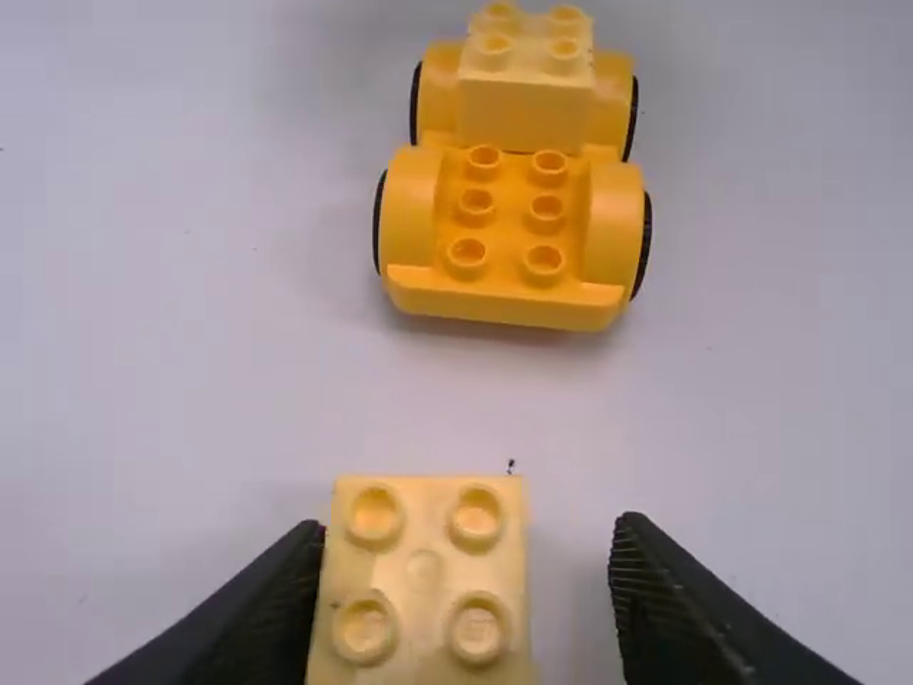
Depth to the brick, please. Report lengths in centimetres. 8.4
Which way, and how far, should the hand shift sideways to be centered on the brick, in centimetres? left: 0.7
